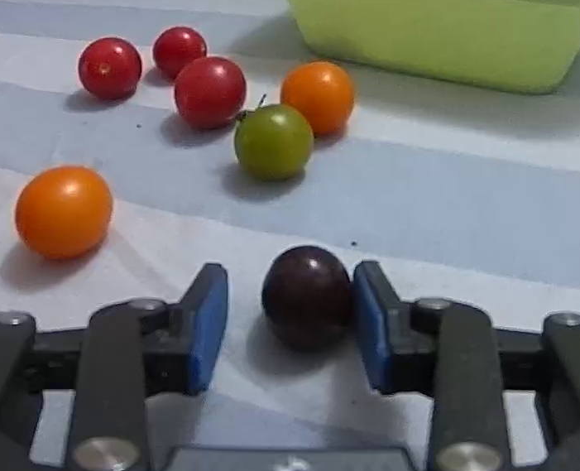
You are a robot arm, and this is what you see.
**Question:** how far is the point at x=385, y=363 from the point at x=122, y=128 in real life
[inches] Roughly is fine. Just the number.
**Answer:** 8

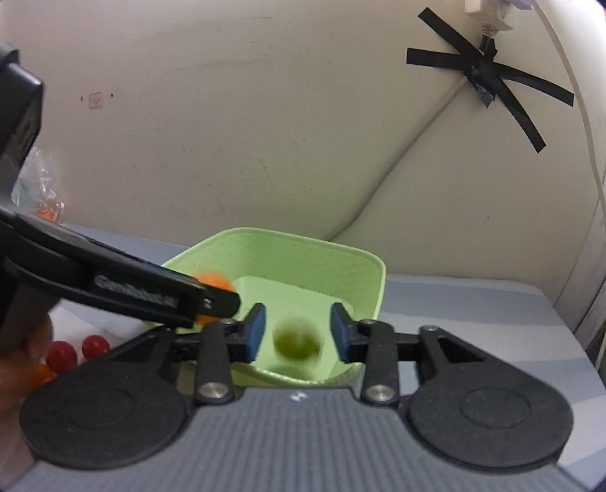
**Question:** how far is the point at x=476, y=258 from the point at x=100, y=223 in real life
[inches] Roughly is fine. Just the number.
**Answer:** 24

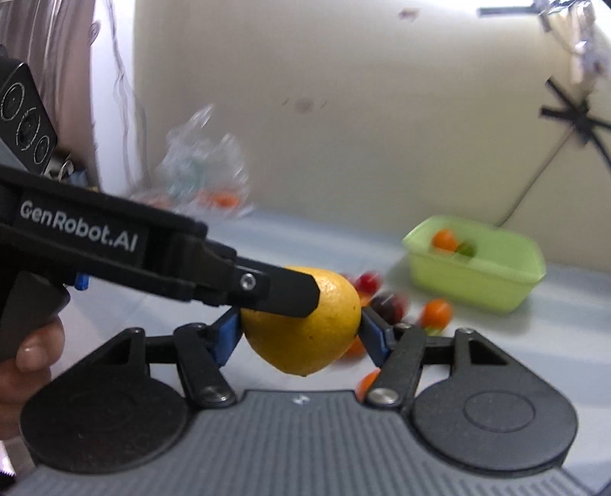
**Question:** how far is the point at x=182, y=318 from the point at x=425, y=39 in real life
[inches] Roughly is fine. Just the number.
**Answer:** 21

